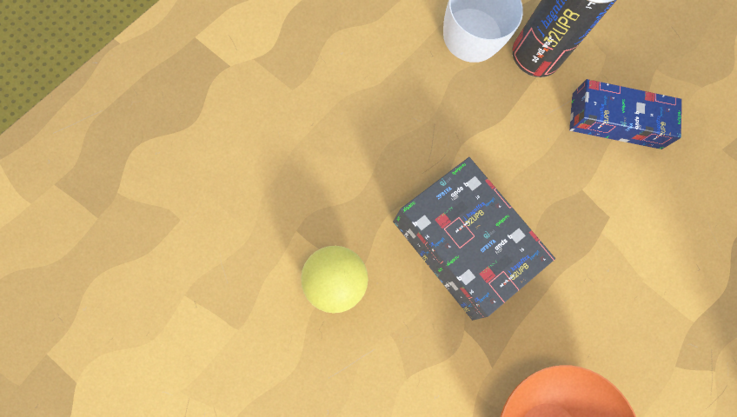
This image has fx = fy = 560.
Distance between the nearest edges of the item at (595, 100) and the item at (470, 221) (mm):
124
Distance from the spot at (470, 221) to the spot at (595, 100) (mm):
186
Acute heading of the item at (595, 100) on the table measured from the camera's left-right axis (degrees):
10
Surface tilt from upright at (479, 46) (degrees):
3
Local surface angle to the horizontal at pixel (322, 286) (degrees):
30
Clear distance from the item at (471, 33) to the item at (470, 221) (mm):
117
